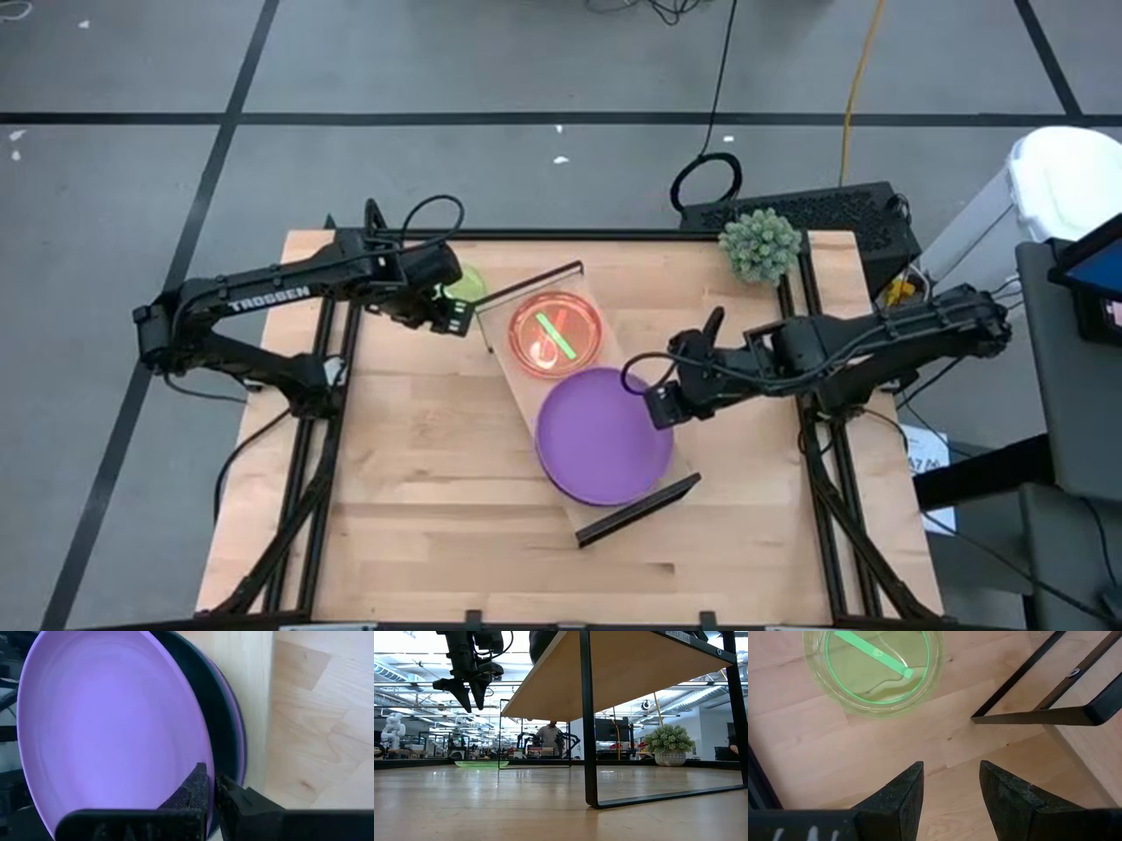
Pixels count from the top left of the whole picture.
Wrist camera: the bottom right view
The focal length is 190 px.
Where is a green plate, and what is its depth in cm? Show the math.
Position in the image: (873, 666)
Edge pixels: (813, 673), (939, 673)
Size in the image = 939 - 813 = 126 px
Physical size ≈ 15.1 cm
Depth = focal length · physical size / size in the image = 190 · 15.1 / 126 = 22.8 cm
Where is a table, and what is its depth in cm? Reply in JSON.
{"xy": [949, 788], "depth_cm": 26.4}
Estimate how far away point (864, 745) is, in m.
0.240
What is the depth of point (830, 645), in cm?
22.0
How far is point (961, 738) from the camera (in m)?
0.257
